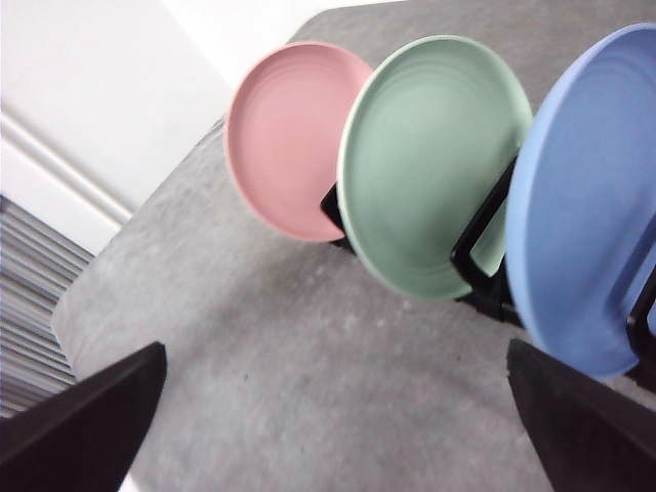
1. How much approach distance remains between the fingertips and the blue plate seen at (x=581, y=199)? Answer in a sentence.
The forward offset of the blue plate seen at (x=581, y=199) from the gripper's fingertips along the gripper's pointing direction is 16.7 cm.
2. Compute the left/right, up/down and forward/back components of the move to the green plate seen at (x=438, y=122), in the hand frame. Answer in a sentence.
The move that takes the tool tip to the green plate seen at (x=438, y=122), in its own frame, is 8.1 cm to the right, 2.9 cm up and 27.6 cm forward.
3. Give the depth of the pink plate seen at (x=290, y=108) relative to the camera. Answer in a sentence.
Looking through the camera, the pink plate seen at (x=290, y=108) is about 47.9 cm away.
4. is the blue plate seen at (x=581, y=199) on the gripper's right side
Yes
5. Relative to where the hand is now, is the pink plate seen at (x=290, y=108) left or right? Answer in a sentence.
Aligning the TCP with the pink plate seen at (x=290, y=108) requires a shift to the left.
